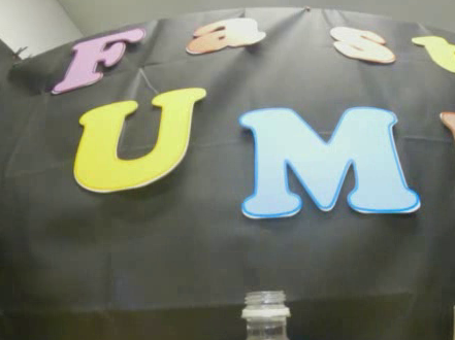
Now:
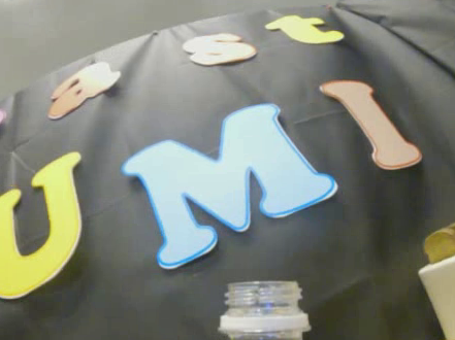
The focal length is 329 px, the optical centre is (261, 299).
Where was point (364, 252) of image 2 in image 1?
[418, 269]
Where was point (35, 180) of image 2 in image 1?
[156, 100]
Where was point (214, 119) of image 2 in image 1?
[336, 106]
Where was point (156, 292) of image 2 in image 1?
[229, 231]
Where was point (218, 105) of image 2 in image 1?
[344, 95]
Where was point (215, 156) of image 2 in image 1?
[325, 138]
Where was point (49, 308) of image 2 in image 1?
[123, 211]
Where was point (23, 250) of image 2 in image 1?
[121, 154]
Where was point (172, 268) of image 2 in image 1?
[252, 218]
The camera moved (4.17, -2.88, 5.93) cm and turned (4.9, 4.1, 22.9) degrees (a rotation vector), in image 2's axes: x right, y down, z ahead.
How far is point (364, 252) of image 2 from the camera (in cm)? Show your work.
In image 1: (418, 269)
Lens distortion: too large to triangulate
Depth ≈ 60.8 cm
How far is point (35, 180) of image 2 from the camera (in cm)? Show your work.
In image 1: (156, 100)
Lens distortion: too large to triangulate
Depth ≈ 61.9 cm
